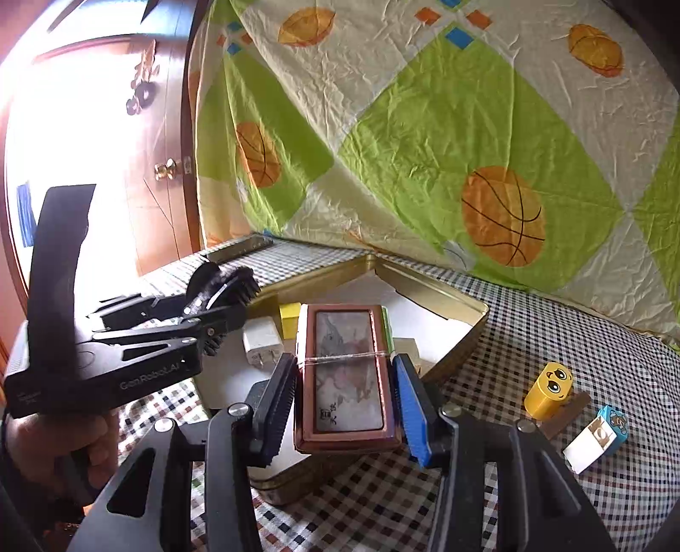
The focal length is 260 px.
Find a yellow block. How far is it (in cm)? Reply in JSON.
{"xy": [289, 311], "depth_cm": 27.2}
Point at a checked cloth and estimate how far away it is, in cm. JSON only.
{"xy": [378, 505], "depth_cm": 13.0}
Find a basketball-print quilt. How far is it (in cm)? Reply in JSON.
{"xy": [504, 142], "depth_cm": 28.9}
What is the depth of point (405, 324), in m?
0.307
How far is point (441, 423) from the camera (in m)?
0.071
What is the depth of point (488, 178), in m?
0.328
